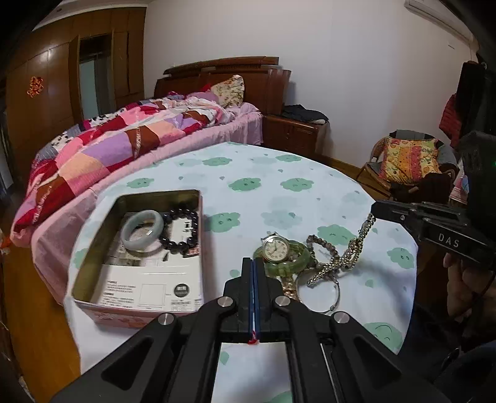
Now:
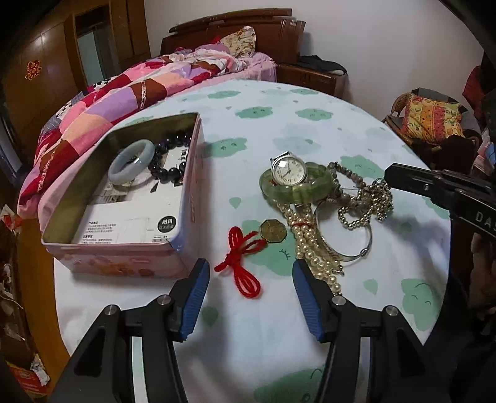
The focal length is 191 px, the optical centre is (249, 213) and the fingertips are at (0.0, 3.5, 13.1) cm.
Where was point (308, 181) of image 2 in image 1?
[291, 256]
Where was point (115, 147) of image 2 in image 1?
[123, 211]
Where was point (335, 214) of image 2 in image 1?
[311, 279]
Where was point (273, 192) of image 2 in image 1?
[263, 267]
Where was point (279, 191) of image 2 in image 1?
[268, 267]
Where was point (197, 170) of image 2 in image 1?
[203, 248]
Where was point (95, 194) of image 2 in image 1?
[109, 254]
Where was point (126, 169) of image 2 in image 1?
[140, 238]
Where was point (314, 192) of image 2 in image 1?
[295, 268]
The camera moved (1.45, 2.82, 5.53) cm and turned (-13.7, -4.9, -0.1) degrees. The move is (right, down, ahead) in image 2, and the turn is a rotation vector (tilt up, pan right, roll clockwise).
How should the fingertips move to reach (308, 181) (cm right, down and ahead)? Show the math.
Same point in image 1: (291, 256)
Lens distortion: too large to triangulate
Estimated depth ≈ 16.7 cm
Right of the camera ≈ 5.4 cm
Down from the camera ≈ -3.0 cm
From the fingertips = (right, down, depth) − fingertips = (5.4, -3.0, 16.7) − (0.0, 3.5, 13.1) = (5.4, -6.5, 3.6) cm
Would the fingertips close on that exact spot? no
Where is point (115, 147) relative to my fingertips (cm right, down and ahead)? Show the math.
Same point in image 1: (123, 211)
Lens distortion: too large to triangulate
Estimated depth ≈ 22.6 cm
Right of the camera ≈ -20.6 cm
Down from the camera ≈ -10.1 cm
From the fingertips = (right, down, depth) − fingertips = (-20.6, -10.1, 22.6) − (0.0, 3.5, 13.1) = (-20.6, -13.6, 9.5) cm
Would the fingertips close on that exact spot? no
